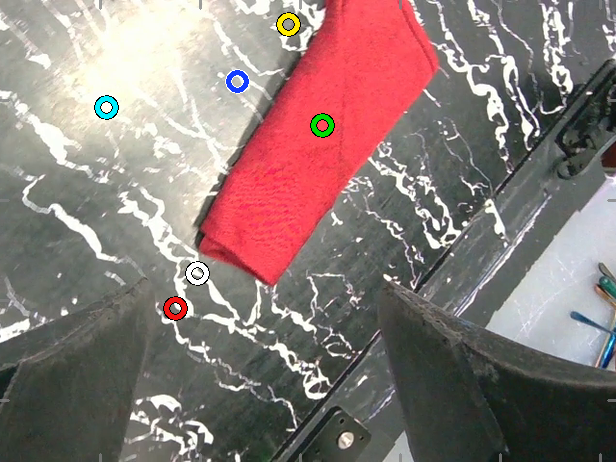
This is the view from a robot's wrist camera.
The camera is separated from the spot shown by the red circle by 13.4 inches.
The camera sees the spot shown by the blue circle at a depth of 13.0 inches.
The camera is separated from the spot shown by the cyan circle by 11.4 inches.
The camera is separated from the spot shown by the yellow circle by 13.5 inches.
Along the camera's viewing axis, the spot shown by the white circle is 13.6 inches out.
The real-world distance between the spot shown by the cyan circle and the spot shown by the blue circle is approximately 4.1 inches.
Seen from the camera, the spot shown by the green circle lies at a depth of 13.2 inches.
